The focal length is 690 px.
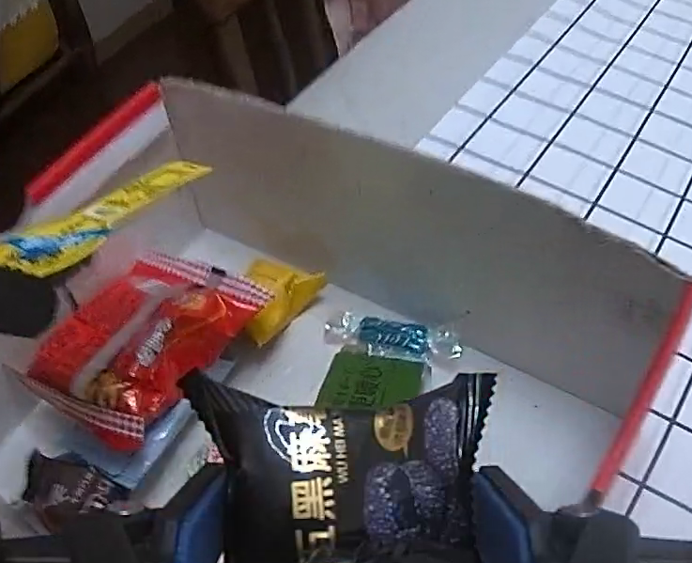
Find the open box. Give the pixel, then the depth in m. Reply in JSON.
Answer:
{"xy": [437, 218], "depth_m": 0.297}

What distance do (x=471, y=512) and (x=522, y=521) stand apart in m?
0.023

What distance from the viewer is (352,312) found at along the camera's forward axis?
0.365m

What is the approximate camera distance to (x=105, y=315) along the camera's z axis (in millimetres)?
328

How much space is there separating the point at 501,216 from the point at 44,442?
0.252 metres

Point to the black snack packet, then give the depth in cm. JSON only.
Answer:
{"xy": [352, 486], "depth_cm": 12.1}

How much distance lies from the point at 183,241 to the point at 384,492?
309 mm

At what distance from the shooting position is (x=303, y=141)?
0.315 meters

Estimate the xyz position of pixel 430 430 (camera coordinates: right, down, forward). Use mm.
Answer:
(15, 27, 124)

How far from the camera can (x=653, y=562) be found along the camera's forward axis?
0.081 metres

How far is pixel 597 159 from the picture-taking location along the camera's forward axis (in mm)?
425

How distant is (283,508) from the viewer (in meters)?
0.120

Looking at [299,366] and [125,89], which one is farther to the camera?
[125,89]

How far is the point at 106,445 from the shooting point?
29.7cm

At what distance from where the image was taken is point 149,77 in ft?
6.263

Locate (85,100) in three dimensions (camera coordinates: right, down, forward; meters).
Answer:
(-0.747, -0.526, 1.872)

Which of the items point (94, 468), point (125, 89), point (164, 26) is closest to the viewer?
point (94, 468)

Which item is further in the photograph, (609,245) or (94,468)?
(94,468)

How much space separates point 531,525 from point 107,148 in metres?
0.293

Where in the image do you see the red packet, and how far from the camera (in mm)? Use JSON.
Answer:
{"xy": [146, 350], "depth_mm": 294}
